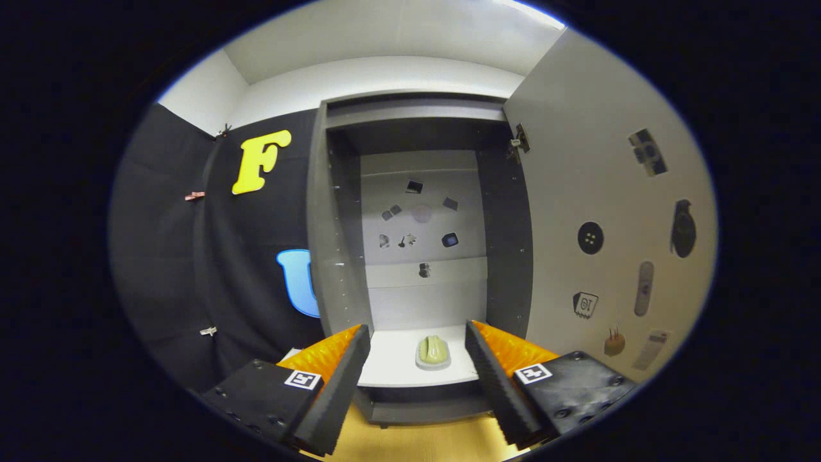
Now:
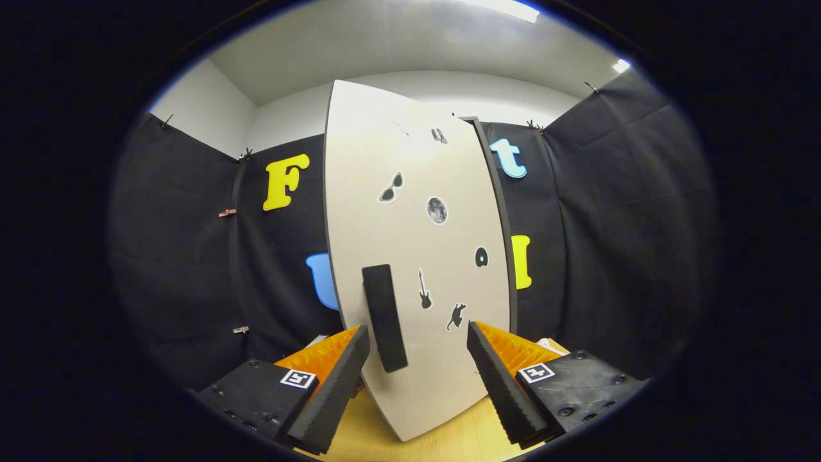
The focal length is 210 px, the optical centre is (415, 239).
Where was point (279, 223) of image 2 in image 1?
[250, 210]
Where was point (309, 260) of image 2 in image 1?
[281, 256]
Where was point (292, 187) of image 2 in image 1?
[268, 168]
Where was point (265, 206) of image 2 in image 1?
[235, 190]
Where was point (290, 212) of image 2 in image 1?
[263, 197]
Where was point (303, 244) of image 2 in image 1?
[275, 235]
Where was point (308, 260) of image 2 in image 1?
[281, 256]
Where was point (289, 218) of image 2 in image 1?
[262, 204]
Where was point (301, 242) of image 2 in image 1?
[273, 233]
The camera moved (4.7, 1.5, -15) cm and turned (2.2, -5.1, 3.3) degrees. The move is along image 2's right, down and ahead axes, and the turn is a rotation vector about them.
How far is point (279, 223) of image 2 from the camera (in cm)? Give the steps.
Match in image 1: (250, 210)
Lens distortion: too large to triangulate
Depth ≈ 77.6 cm
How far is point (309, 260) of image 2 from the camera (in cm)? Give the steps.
Match in image 1: (281, 256)
Lens distortion: too large to triangulate
Depth ≈ 77.8 cm
